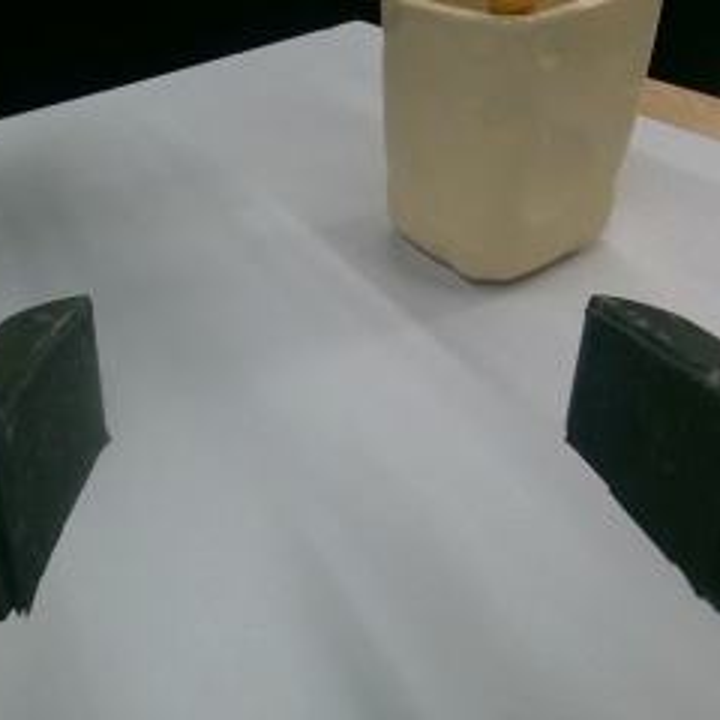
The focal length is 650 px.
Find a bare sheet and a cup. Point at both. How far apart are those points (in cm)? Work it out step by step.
Bare sheet: at (313, 496), depth ≈ 21.3 cm
Cup: at (517, 127), depth ≈ 23.2 cm
Offset in the image plane ≈ 14.7 cm
Depth offset = 23.2 − 21.3 = 1.9 cm
Straight-line distance = √(offset in the image plane² + depth offset²) = √(14.7² + 1.9²) = 14.8 cm
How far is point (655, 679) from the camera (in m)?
0.160
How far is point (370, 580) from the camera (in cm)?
18.9
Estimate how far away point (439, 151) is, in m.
0.259
